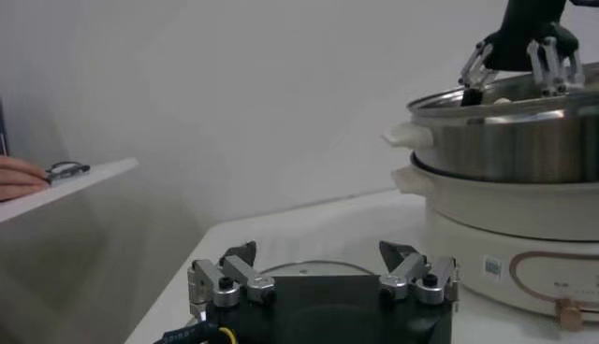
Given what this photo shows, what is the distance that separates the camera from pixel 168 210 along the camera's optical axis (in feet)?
2.558

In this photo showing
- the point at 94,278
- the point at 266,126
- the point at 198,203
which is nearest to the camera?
the point at 266,126

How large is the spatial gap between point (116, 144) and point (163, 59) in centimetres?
23.6

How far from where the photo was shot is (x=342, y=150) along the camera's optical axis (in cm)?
72.0

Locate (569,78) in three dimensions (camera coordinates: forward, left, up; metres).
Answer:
(0.293, -0.259, 0.095)

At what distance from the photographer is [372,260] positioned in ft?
1.526

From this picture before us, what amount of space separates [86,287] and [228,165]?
0.547 m

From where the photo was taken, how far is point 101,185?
767mm

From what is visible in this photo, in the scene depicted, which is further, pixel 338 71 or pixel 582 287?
pixel 338 71

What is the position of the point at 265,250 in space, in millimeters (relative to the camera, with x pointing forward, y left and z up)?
(569, 63, -136)

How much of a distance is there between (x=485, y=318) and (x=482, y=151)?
0.174 metres

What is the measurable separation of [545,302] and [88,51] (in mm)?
900

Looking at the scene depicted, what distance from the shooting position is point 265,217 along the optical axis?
735 millimetres

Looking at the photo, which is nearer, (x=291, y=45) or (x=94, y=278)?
(x=291, y=45)

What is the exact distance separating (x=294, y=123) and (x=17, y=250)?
825 millimetres

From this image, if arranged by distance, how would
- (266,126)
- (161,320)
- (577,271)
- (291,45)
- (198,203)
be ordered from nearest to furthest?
1. (577,271)
2. (161,320)
3. (291,45)
4. (266,126)
5. (198,203)

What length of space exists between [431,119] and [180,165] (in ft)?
1.979

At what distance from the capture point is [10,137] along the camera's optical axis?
2.445 feet

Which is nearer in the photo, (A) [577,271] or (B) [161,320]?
(A) [577,271]

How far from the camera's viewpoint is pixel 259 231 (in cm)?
66.2

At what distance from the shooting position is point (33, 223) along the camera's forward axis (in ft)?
2.640

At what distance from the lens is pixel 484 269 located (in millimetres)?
320

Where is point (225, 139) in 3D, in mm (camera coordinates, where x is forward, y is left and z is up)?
(725, 175, 88)
